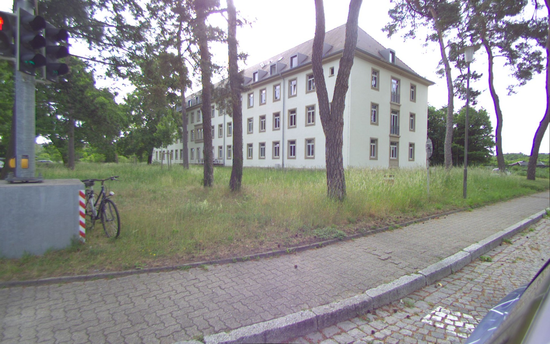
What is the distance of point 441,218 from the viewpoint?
7.60 m

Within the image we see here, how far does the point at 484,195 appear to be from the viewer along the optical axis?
10.8m

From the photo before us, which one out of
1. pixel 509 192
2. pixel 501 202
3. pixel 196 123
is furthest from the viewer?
pixel 196 123

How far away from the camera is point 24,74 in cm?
408

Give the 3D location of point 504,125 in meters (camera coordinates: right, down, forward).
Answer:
(22.96, -4.09, 28.00)

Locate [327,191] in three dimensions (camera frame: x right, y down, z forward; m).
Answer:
(1.31, 0.52, 6.62)

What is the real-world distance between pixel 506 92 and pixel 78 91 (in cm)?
3289

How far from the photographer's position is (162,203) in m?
8.15

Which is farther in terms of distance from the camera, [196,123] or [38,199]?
[196,123]

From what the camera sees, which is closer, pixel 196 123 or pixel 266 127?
pixel 266 127

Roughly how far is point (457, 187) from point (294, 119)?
25641 mm

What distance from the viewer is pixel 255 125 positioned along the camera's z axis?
39308 mm

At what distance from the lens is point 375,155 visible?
3011 centimetres

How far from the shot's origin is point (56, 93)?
367 inches

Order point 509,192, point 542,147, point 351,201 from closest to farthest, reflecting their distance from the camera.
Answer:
1. point 351,201
2. point 509,192
3. point 542,147

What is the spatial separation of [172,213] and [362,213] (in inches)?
174

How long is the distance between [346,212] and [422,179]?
5.36 metres

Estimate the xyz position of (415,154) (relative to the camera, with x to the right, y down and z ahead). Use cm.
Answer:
(1783, -171, 3519)

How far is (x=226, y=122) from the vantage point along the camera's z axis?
4552 cm

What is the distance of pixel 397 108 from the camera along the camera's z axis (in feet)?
107

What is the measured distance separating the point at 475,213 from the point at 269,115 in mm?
30048

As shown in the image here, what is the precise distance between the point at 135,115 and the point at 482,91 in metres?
47.6

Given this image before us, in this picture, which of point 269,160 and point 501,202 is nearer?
point 501,202
